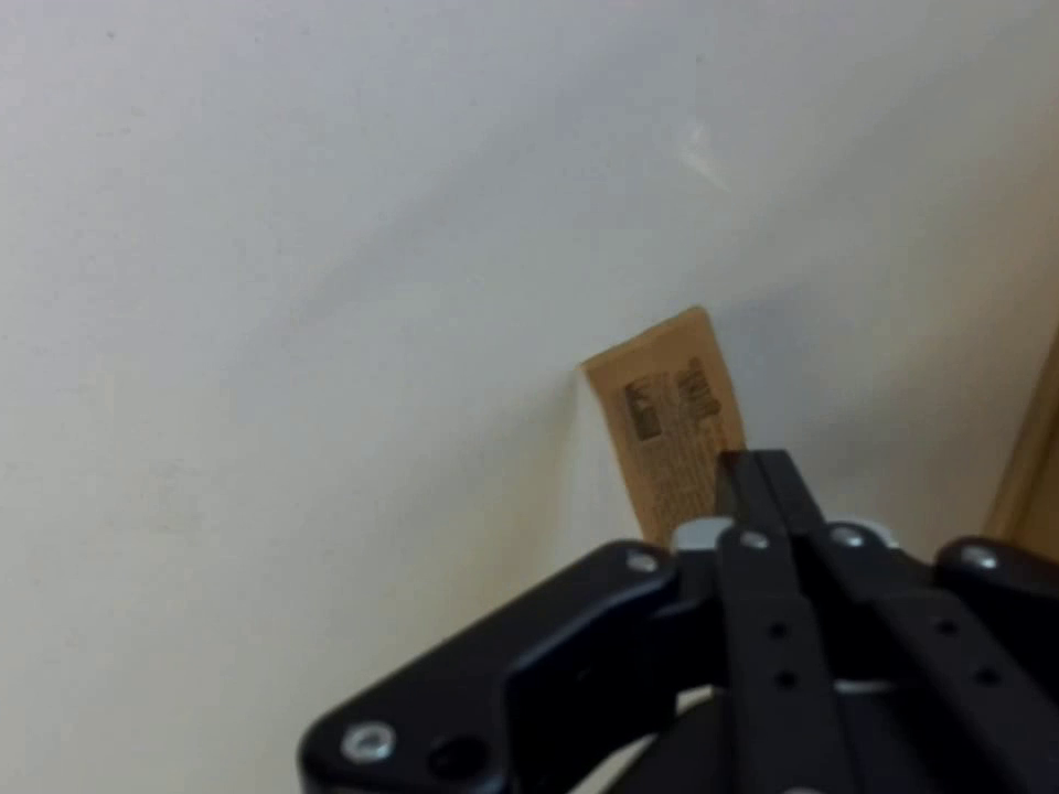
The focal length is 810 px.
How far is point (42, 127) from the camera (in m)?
0.174
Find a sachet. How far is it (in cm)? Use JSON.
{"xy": [670, 414], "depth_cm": 18.5}
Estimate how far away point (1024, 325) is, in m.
0.238
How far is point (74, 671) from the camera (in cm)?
21.3
